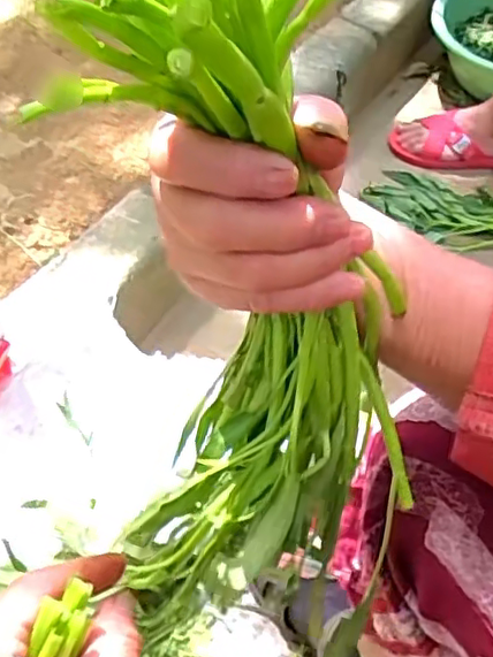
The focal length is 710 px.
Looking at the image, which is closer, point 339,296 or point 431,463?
point 339,296

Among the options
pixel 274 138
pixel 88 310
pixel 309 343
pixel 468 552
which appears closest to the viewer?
pixel 274 138

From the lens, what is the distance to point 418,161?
1.175 m

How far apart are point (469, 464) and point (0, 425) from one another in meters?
0.560

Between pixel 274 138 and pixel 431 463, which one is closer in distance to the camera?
pixel 274 138

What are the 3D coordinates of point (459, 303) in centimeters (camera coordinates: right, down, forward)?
(9.3, -1.1, 30.7)

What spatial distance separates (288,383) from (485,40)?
1277 mm

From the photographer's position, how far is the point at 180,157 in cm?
22.3

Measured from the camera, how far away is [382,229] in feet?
1.033

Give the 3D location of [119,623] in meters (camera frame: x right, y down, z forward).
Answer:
(-0.046, 0.107, 0.266)

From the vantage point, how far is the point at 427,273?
0.312 m

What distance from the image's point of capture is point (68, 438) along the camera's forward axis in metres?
0.782

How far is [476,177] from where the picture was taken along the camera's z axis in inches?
45.53

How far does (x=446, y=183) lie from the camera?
3.744ft

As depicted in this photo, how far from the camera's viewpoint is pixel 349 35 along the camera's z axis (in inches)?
46.76

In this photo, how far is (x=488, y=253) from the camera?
3.407ft

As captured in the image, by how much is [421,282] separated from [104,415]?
57.5 centimetres

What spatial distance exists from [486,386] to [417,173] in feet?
3.019

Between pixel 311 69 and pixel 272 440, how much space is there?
0.972m

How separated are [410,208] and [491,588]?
0.806m

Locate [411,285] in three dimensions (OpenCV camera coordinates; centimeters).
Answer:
(7.2, -1.9, 30.7)

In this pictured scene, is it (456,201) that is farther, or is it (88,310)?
(456,201)

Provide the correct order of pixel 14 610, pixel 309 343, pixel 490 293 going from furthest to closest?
pixel 490 293 > pixel 309 343 > pixel 14 610
